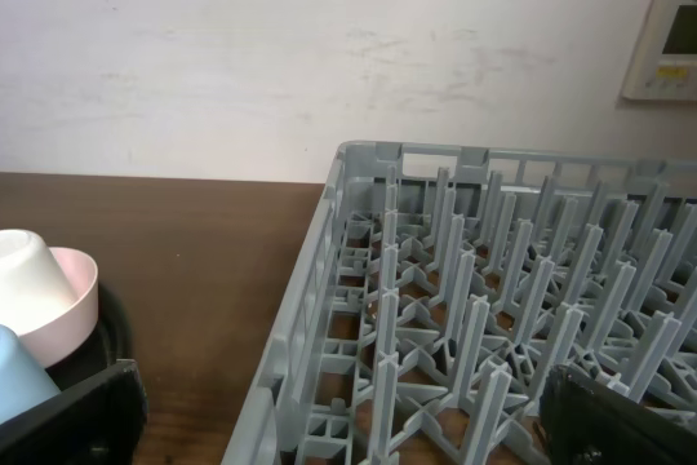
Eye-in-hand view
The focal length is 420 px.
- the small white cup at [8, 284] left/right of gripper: left
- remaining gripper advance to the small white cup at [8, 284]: 164 mm
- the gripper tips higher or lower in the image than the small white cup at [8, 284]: lower
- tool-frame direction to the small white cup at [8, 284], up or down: down
